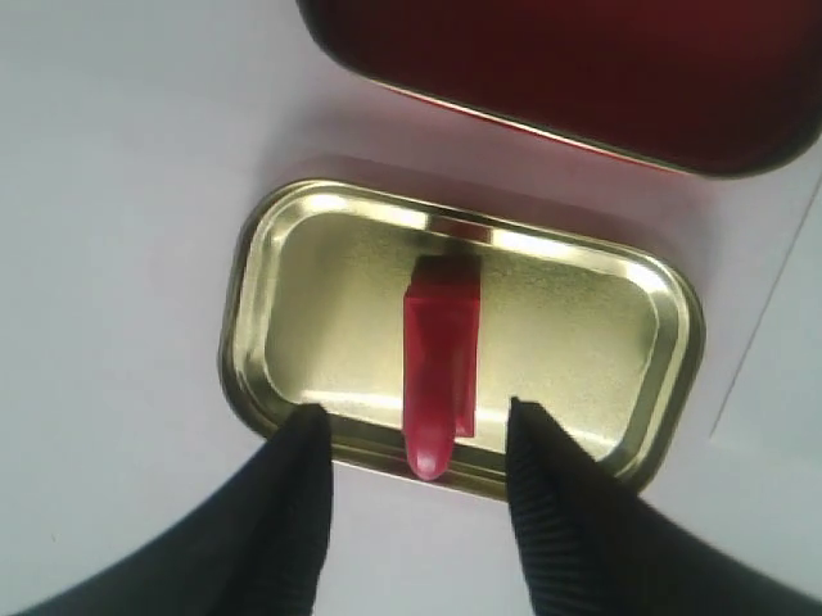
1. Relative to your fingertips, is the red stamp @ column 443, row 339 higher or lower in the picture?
higher
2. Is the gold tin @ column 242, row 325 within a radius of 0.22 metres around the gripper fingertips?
yes
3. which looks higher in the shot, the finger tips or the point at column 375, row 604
the finger tips
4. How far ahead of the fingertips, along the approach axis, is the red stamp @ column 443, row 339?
5.0 centimetres
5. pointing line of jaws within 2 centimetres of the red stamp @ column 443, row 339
yes
